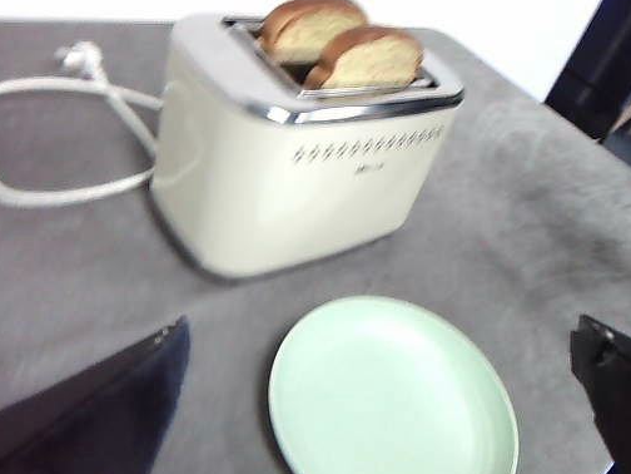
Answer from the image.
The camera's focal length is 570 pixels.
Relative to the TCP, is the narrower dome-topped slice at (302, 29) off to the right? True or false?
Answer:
False.
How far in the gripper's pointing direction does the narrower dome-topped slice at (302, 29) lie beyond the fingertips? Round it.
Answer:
0.36 metres.
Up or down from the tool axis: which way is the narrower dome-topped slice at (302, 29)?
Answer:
Up.
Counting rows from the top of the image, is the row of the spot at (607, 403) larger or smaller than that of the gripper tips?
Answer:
Larger.
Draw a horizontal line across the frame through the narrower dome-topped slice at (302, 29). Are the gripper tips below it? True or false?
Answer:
True.
